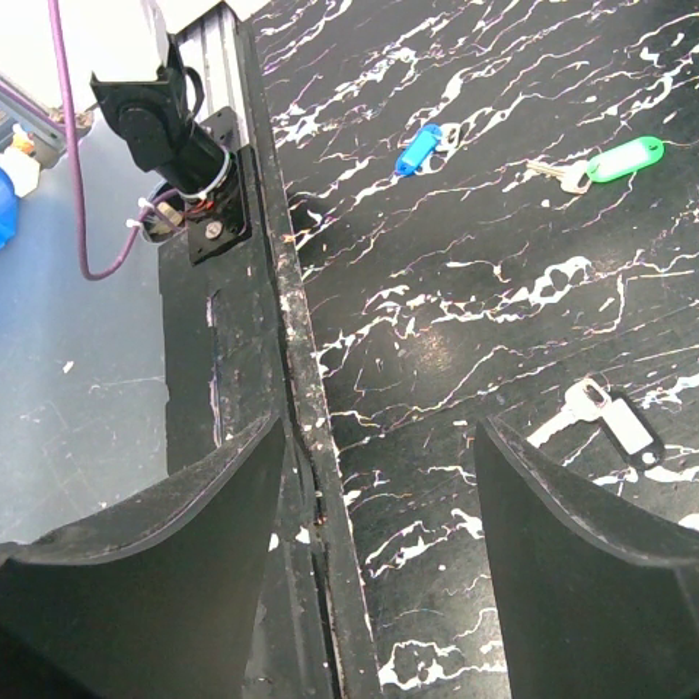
(1) If the gripper and the bare silver key at (573, 175) were listed in the camera's left-to-right order, would the bare silver key at (573, 175) come first?
A) yes
B) no
Solution: B
(2) Would the green key at (621, 160) survive a crop that discards the right half of the image?
A) yes
B) no
Solution: B
(3) Which side of the green key at (621, 160) do I nudge, right or left, so it ends up closer to the middle of the image?
A) right
B) left
Solution: A
